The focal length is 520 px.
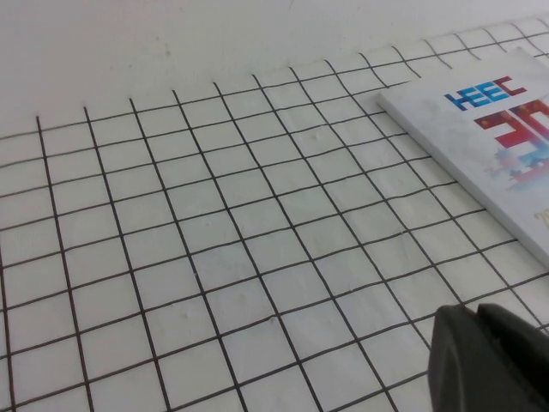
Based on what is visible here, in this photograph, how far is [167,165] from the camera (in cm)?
53.2

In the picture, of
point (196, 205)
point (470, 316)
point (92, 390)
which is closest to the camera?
point (470, 316)

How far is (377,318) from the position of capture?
0.42m

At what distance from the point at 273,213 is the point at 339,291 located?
0.339 feet

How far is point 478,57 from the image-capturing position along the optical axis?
2.245 ft

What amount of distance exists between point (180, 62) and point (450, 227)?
1.131 ft

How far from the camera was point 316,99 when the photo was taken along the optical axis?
2.012 ft

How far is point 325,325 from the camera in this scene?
413 mm

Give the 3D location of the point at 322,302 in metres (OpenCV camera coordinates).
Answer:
(0.042, 0.074, 0.428)

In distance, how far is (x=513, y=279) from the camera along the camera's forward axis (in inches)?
17.59

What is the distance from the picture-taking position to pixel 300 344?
401 mm

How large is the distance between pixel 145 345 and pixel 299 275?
0.453 ft

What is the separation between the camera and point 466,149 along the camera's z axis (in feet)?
1.77

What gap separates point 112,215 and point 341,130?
263mm

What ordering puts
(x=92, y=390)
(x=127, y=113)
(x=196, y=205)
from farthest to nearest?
(x=127, y=113) → (x=196, y=205) → (x=92, y=390)

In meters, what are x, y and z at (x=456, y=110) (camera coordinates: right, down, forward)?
(0.207, -0.115, 0.583)

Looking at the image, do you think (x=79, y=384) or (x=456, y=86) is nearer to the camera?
(x=79, y=384)

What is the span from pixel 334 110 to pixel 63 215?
315 millimetres

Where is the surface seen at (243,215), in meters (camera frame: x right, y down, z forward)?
(-0.027, 0.003, 0.489)

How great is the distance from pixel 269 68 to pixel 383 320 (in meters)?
0.36

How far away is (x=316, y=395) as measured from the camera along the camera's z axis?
14.75 inches

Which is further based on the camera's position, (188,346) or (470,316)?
(188,346)

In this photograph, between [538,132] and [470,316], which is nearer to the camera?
[470,316]
